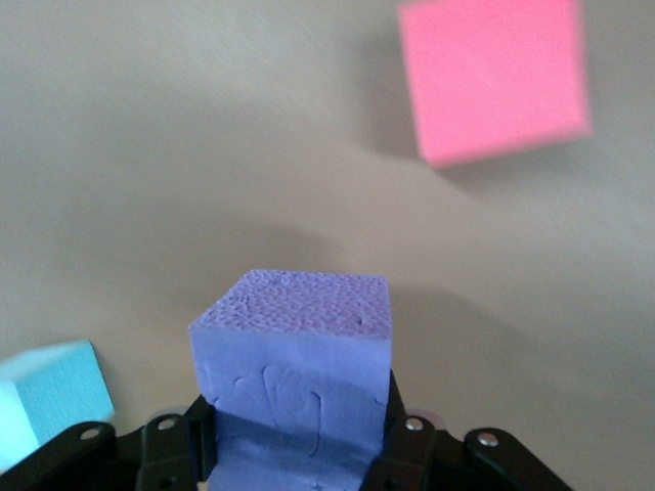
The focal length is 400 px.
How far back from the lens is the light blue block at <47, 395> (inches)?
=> 9.9
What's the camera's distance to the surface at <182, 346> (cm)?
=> 27.3
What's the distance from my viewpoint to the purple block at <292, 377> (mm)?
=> 112
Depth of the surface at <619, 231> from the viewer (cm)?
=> 20.5
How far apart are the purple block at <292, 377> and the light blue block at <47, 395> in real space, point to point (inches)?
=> 9.0
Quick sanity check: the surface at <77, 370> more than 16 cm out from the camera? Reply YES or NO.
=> YES
